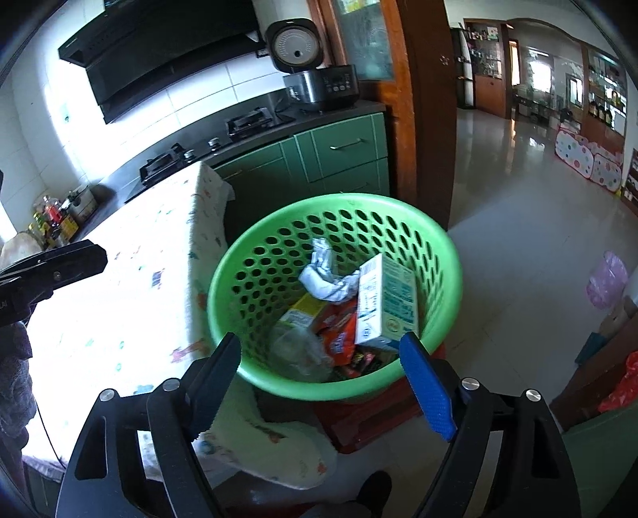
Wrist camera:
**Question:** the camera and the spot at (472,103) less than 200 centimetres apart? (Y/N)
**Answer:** N.

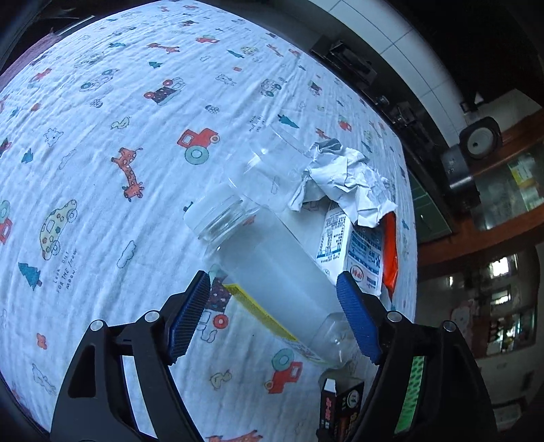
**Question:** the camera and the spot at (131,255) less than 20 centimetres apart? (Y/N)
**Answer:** Y.

